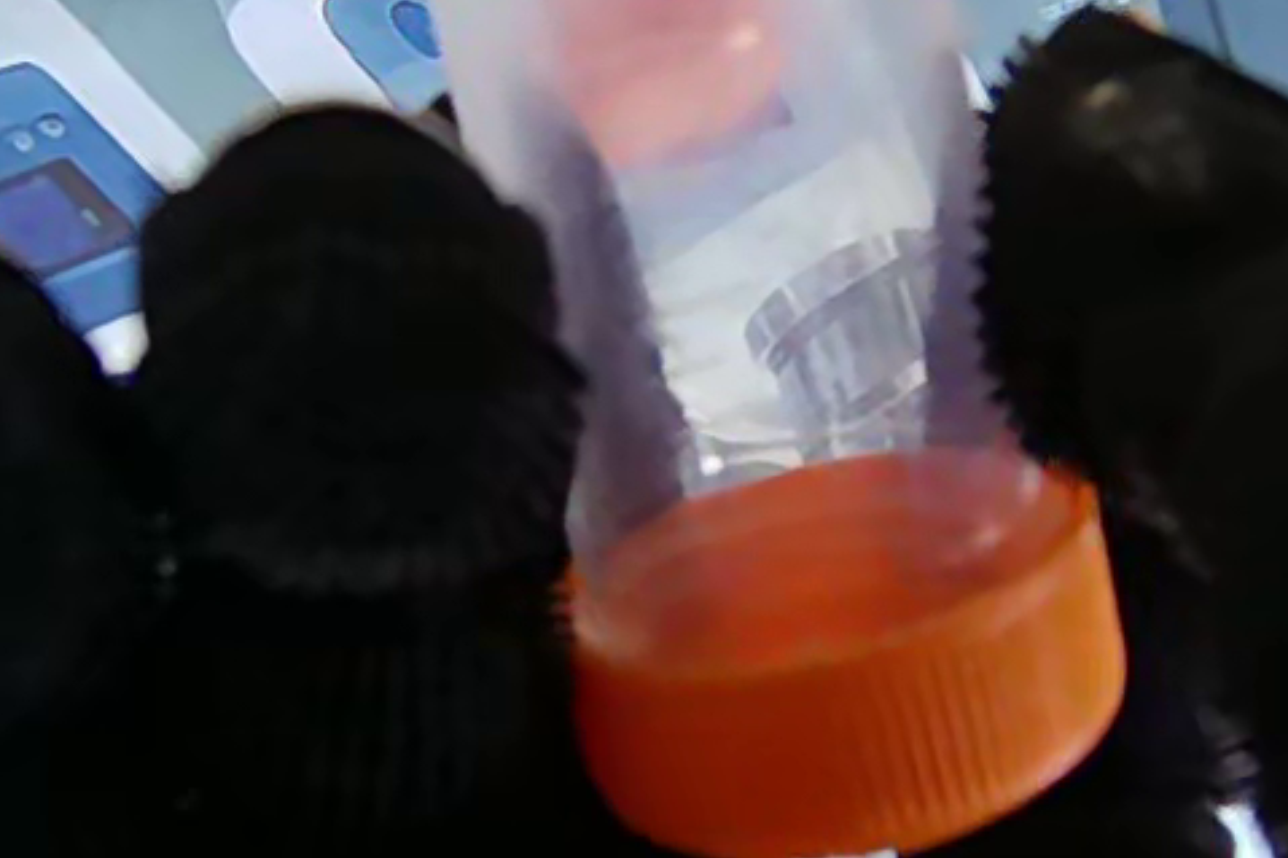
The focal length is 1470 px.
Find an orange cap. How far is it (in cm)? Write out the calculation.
Pixel: (842, 665)
Endpoints: (576, 706), (1117, 616)
Span in the image = √((1117 - 576)² + (706 - 616)²) = 548 px
Actual span ≈ 3.6 cm
Depth = focal length × actual span / span in the image = 1470 × 3.6 / 548 = 9.7 cm
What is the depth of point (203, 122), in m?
0.573
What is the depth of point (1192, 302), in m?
0.077
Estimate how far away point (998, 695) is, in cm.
9.2
